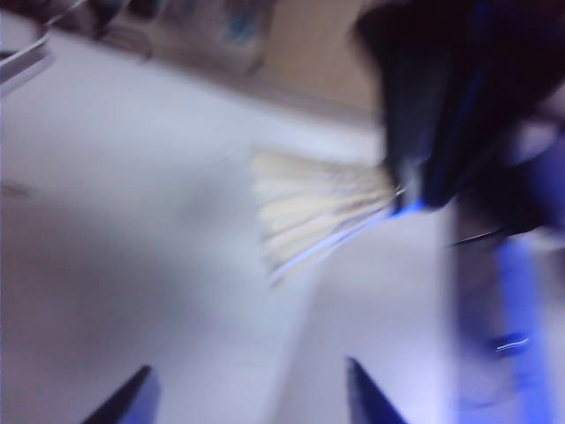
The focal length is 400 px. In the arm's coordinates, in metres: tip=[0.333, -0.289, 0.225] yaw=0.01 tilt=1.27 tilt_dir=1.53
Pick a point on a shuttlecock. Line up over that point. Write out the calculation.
Shuttlecock: pixel (316, 203)
Spot straight below the gripper: below the picture
Error right in the picture ≈ 0.025 m
Error up in the picture ≈ 0.088 m
Picture right, in the arm's axes = (cos(yaw), sin(yaw)) = (cos(0.01), sin(0.01)) = (1.000, 0.010)
Picture up, in the arm's axes = (-sin(yaw), cos(yaw)) = (-0.010, 1.000)
Move = error right × picture right + error up × picture up = 0.025 × (1.000, 0.010) + 0.088 × (-0.010, 1.000) = (0.024, 0.088) m
Goal = tip + move = (0.333, -0.289) + (0.024, 0.088) = (0.357, -0.201) m
Length of the move = √(0.024² + 0.088²) = 0.091 m
Already lined up (within 0.02 m)? 0.091 ≥ 0.02, so no
